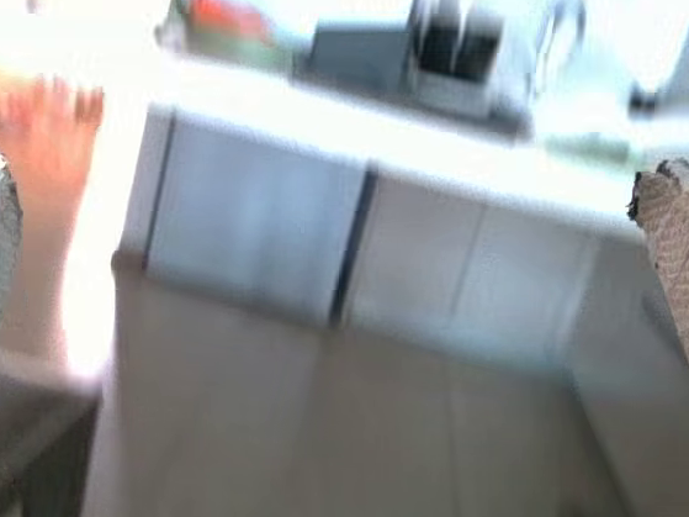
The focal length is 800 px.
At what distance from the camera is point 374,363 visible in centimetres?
219.8

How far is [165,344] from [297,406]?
359 mm

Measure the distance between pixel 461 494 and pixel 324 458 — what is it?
0.296m

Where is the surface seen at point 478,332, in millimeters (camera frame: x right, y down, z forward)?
(419, 232, 2587)

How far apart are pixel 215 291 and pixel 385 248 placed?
55.7 centimetres

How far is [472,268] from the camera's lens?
2.520 meters

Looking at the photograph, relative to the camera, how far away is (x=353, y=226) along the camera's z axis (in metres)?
2.443

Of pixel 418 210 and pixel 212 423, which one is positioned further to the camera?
pixel 418 210

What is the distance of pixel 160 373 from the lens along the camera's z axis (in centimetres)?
179.5

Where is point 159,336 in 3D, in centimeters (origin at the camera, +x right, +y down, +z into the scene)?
(-45.9, 19.3, 195.6)

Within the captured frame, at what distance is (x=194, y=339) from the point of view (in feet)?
6.571

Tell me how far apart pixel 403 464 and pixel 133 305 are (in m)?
0.820

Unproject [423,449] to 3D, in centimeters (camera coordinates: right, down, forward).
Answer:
(17.4, 42.9, 183.5)

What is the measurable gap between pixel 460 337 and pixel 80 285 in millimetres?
1167

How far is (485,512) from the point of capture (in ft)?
5.513

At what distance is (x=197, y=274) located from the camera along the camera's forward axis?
2414 mm

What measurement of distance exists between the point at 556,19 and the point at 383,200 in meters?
0.931

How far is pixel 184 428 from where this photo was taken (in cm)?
162.3

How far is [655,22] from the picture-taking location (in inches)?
108.95
